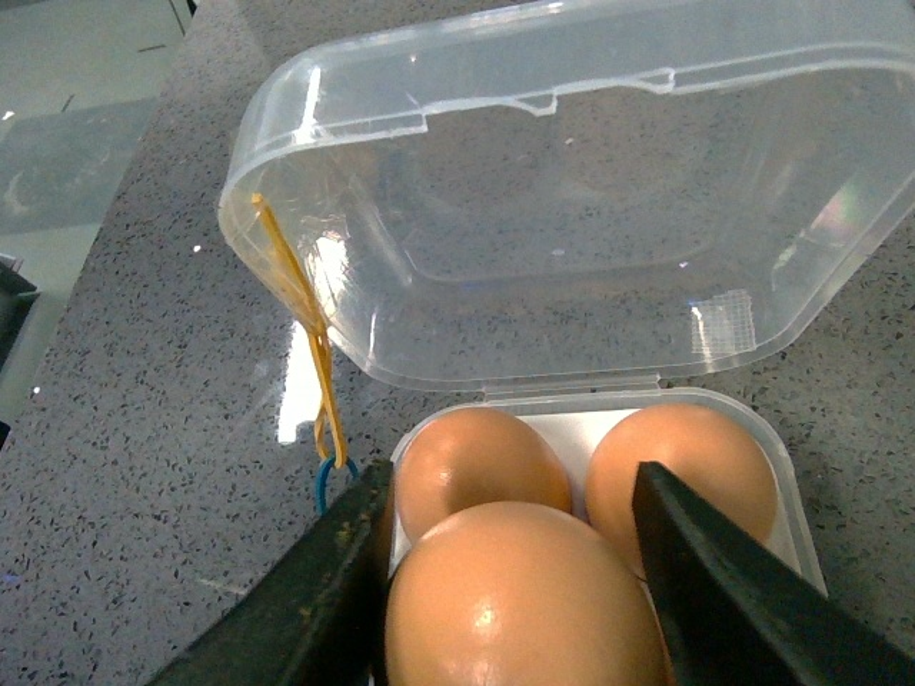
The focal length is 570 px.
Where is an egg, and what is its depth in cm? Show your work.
Location: (512, 593)
Edges: (391, 593), (644, 593)
Size in pixels = 644 - 391 = 253 px
Actual size ≈ 3.5 cm
Depth = focal length · actual size / size in pixels = 570 · 3.5 / 253 = 7.9 cm
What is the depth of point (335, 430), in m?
0.124
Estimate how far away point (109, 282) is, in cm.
27.2
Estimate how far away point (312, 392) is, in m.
0.215
